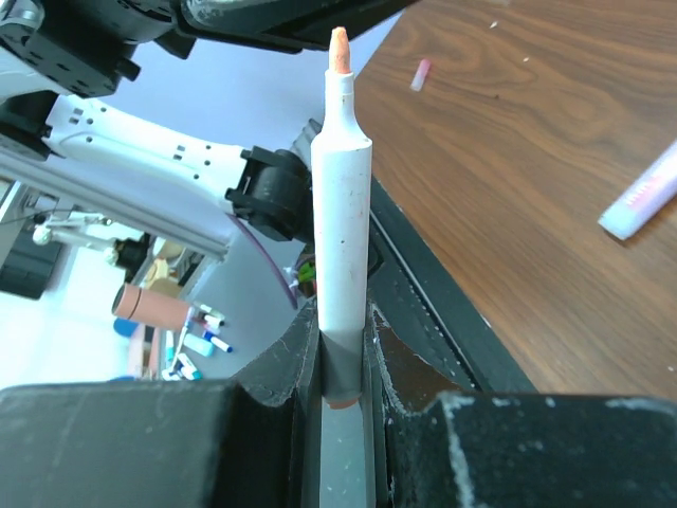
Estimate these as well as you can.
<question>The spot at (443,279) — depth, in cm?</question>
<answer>38.7 cm.</answer>
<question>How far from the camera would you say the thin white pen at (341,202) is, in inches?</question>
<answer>3.6 in.</answer>
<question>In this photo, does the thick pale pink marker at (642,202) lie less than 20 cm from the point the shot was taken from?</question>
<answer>No.</answer>
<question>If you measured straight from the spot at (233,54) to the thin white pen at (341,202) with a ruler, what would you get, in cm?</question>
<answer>64.5 cm.</answer>
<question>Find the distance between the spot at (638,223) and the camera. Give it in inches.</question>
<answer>10.5 in.</answer>
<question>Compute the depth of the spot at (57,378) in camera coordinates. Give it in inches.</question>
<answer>90.3 in.</answer>
